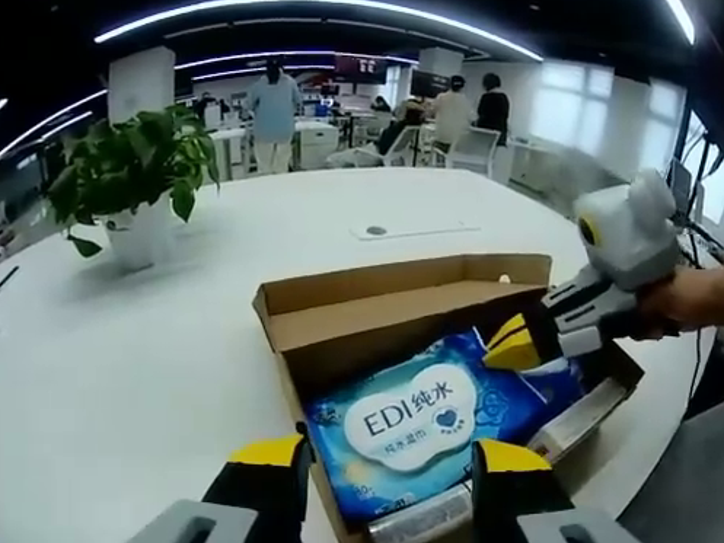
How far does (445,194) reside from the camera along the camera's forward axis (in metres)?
0.884

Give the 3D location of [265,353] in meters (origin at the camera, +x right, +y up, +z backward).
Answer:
(-0.110, -0.089, -0.325)

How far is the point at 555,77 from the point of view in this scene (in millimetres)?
3566

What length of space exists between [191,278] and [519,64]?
6.089 meters

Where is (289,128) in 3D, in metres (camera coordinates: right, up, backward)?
(-0.676, 1.294, -2.515)

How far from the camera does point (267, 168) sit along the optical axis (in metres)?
2.669

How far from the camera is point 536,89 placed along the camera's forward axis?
3950mm

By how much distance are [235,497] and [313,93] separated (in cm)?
660.3

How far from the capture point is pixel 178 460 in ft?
0.659

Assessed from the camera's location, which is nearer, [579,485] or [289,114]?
[579,485]

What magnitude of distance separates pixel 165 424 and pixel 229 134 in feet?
10.677

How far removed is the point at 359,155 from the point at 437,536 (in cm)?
273.8

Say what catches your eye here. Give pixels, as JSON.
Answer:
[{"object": "white table", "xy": [101, 357]}, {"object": "potted plant", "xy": [130, 182]}]

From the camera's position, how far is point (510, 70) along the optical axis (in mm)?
4294

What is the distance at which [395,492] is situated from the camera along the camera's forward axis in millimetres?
173

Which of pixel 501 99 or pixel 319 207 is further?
pixel 501 99

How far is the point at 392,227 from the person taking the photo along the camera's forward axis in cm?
63.3

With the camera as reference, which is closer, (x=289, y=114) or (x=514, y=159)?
(x=289, y=114)
